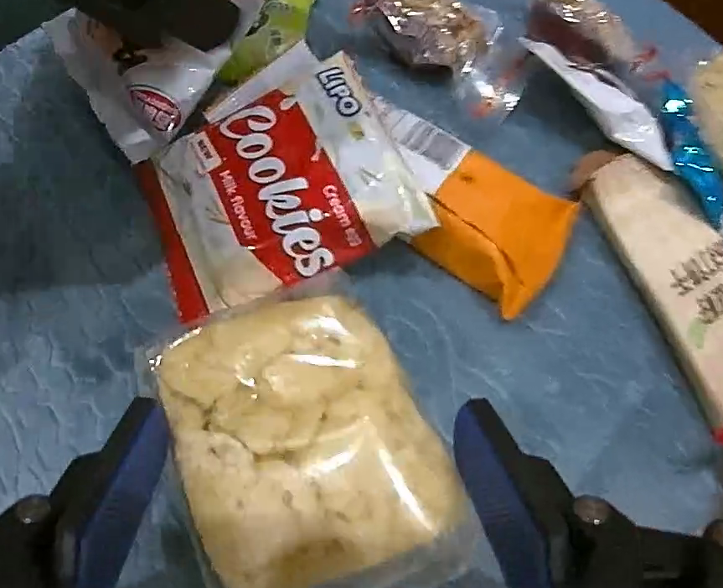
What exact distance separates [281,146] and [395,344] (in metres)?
0.069

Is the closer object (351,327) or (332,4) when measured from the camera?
(351,327)

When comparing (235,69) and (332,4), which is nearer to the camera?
(235,69)

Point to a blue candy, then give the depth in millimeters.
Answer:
(694,163), 178 millimeters

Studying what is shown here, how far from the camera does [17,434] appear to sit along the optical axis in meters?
0.129

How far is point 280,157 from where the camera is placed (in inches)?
5.74

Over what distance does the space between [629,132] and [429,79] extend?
89 millimetres

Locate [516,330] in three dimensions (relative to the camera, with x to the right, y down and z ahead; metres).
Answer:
(0.051, 0.012, 0.162)

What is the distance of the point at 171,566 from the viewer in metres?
0.121

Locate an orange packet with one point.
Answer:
(502, 231)

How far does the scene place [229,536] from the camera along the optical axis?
9.2cm

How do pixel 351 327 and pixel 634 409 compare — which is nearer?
pixel 351 327

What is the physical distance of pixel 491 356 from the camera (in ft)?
0.518

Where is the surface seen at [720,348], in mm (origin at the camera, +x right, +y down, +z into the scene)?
(133, 21, 155)

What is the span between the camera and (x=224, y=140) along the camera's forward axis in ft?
0.490

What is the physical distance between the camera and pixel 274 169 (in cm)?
14.6

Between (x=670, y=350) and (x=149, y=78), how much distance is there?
21.1 centimetres

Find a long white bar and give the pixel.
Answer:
(694,289)

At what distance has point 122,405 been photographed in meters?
0.138

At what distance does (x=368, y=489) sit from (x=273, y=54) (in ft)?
0.536
